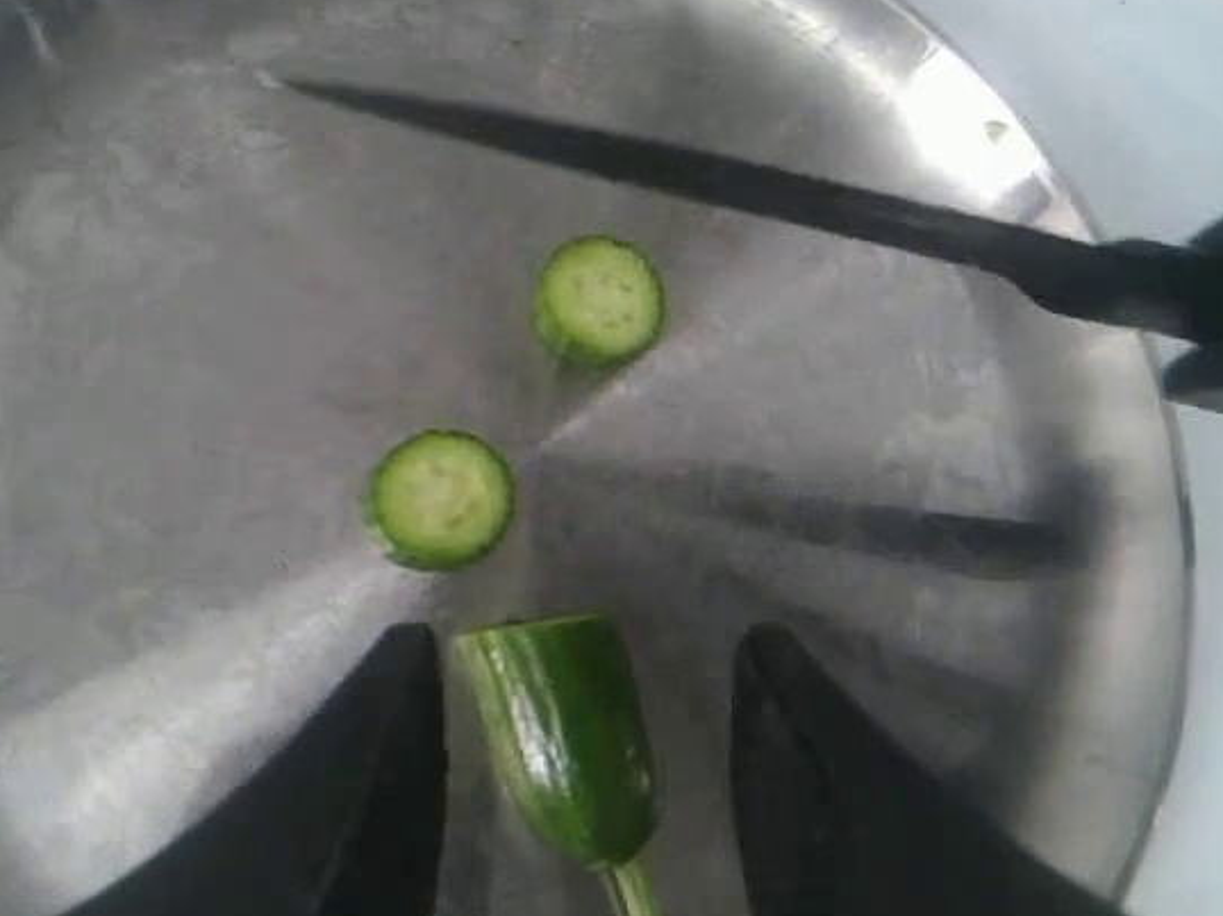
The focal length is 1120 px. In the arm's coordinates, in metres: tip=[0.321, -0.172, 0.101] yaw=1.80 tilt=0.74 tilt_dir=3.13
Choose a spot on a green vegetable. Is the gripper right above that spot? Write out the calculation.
Green vegetable: at (551, 680)
Spot straight below the gripper: (512, 741)
Gap right in the picture ≈ 0.005 m
Gap up in the picture ≈ 0.009 m
Picture right, in the arm's axes = (cos(yaw), sin(yaw)) = (cos(1.80), sin(1.80)) = (-0.227, 0.974)
Picture up, in the arm's axes = (-sin(yaw), cos(yaw)) = (-0.974, -0.227)
Move = gap right · picture right + gap up · picture up = 0.005 · (-0.227, 0.974) + 0.009 · (-0.974, -0.227) = (-0.010, 0.003) m
Target = tip + move = (0.321, -0.172) + (-0.010, 0.003) = (0.311, -0.169) m
Distance to move = √((-0.010)² + 0.003²) = 0.010 m
Lined up (within 0.02 m)? 0.010 < 0.02, so yes
